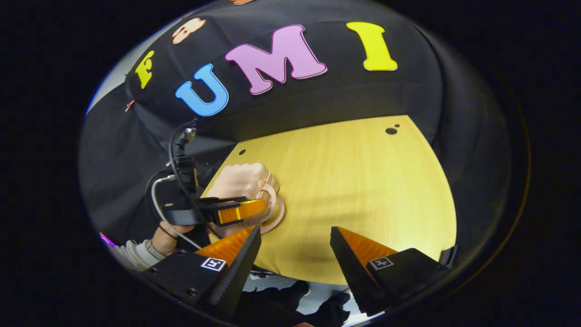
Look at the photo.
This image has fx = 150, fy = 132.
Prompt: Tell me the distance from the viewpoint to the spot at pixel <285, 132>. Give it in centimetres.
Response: It's roughly 82.5 centimetres from the lens.

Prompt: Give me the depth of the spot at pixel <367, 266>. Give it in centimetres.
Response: The spot at pixel <367, 266> sits about 6.5 centimetres away.

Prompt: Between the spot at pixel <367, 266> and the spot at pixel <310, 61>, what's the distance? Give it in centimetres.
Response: 63.4 centimetres

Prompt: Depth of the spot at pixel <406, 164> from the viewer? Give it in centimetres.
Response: Depth: 39.7 centimetres.

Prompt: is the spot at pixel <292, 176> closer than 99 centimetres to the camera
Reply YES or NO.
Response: YES

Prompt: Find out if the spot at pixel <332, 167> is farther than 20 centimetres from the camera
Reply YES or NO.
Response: YES

